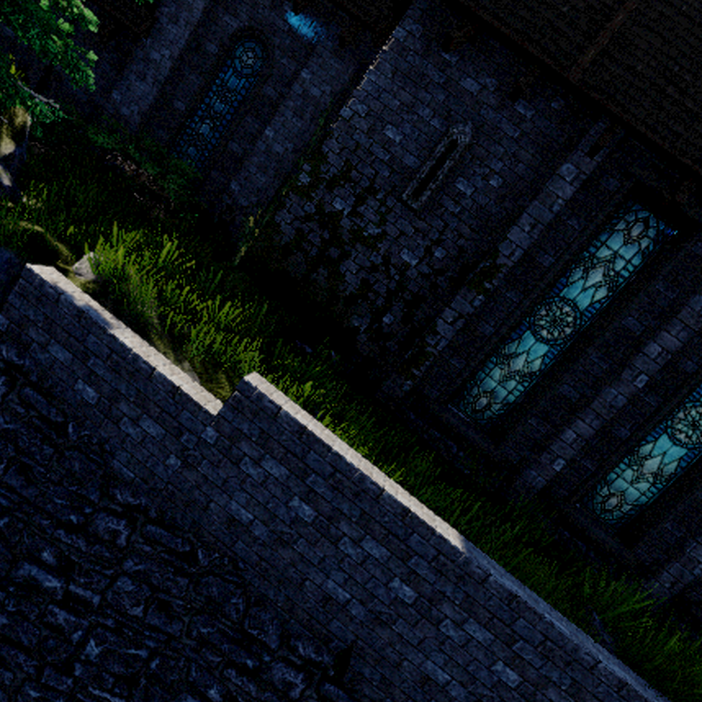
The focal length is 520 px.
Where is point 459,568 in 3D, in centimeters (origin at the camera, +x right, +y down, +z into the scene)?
(121, 249, 590)

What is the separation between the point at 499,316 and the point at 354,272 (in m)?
2.79

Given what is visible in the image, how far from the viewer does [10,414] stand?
6160 mm

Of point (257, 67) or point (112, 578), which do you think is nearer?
point (112, 578)

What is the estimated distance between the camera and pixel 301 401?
7.65 metres

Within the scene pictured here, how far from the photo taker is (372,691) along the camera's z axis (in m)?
6.12

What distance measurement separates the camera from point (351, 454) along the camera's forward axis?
6200 mm

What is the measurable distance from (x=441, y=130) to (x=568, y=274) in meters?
3.42

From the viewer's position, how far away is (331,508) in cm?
600

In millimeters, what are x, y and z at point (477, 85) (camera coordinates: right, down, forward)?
(2097, -4511, 9912)

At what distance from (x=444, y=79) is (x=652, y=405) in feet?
22.2

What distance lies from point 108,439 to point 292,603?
307 centimetres

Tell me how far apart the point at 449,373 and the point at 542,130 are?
4421mm

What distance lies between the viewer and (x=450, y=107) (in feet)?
32.7

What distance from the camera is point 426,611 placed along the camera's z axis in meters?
5.98

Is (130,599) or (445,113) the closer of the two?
(130,599)

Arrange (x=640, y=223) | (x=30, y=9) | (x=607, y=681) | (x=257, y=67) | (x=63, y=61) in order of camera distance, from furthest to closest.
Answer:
(x=257, y=67) → (x=640, y=223) → (x=63, y=61) → (x=30, y=9) → (x=607, y=681)

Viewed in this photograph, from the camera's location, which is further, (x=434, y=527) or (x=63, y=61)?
(x=63, y=61)

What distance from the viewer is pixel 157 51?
13196 millimetres

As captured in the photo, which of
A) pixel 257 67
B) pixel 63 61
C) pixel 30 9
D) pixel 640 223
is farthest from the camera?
pixel 257 67

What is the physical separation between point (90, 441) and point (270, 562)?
2.73 meters

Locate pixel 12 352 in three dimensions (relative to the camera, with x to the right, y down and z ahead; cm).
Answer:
(-428, 2, 618)

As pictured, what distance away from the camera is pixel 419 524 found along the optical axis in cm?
591
